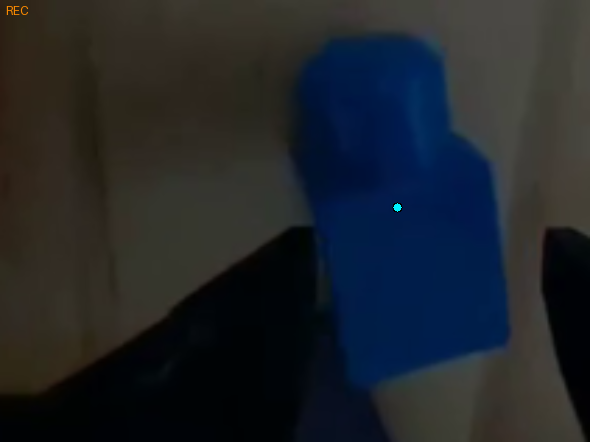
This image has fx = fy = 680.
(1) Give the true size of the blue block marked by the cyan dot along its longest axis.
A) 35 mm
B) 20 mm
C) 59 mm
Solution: C) 59 mm
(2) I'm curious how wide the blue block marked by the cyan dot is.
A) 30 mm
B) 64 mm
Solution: A) 30 mm
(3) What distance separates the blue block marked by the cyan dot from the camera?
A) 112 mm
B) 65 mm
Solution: A) 112 mm
